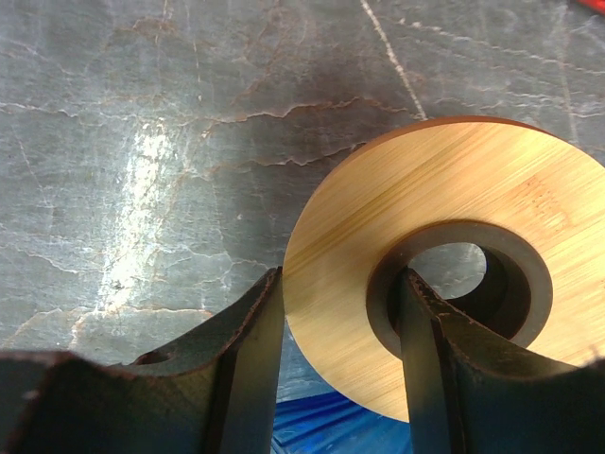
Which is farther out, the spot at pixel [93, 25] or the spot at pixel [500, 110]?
The spot at pixel [500, 110].
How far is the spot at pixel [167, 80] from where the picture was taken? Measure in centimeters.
16.7 centimeters.
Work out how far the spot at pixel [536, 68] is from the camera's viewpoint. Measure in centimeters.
18.8 centimeters.
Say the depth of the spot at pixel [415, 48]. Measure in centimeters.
17.8 centimeters.
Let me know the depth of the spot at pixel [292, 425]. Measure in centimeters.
20.4 centimeters.
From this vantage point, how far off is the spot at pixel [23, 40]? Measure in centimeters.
15.7 centimeters.
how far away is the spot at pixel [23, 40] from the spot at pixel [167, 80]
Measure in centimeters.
4.9 centimeters.
